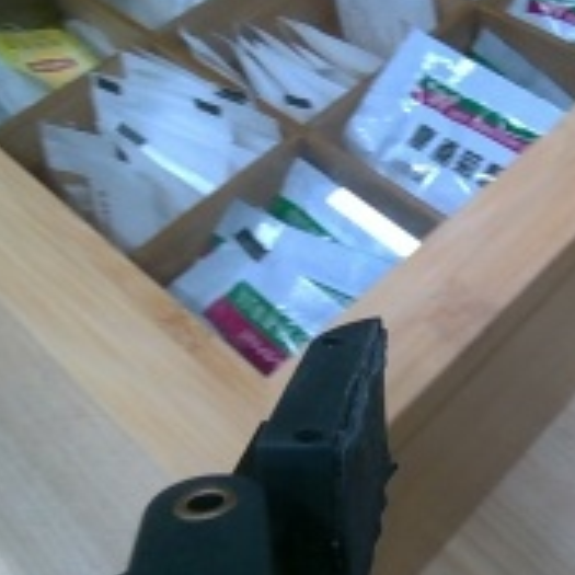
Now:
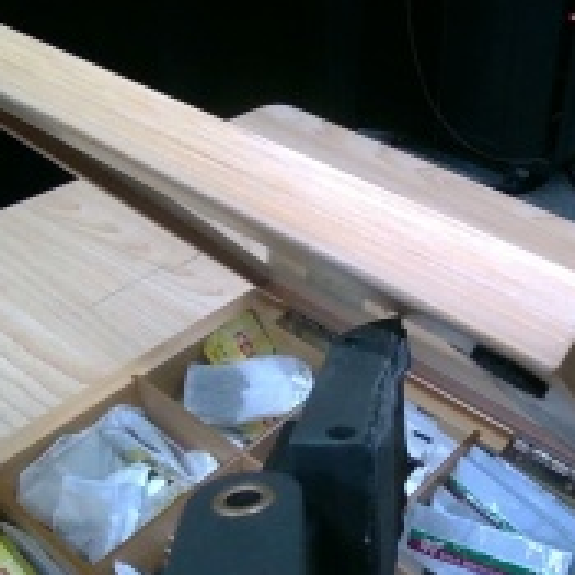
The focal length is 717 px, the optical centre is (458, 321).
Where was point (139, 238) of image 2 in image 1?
out of view
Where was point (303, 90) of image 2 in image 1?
out of view
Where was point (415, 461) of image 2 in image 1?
out of view
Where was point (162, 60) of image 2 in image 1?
out of view
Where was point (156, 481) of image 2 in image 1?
out of view
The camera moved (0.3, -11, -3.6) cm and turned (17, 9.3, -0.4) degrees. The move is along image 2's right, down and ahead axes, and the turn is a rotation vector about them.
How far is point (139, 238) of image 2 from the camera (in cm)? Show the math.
Same point in image 1: out of view, so can't triangulate
Depth ≈ 52.9 cm
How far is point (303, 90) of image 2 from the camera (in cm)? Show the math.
Same point in image 1: out of view, so can't triangulate
Depth ≈ 170.8 cm
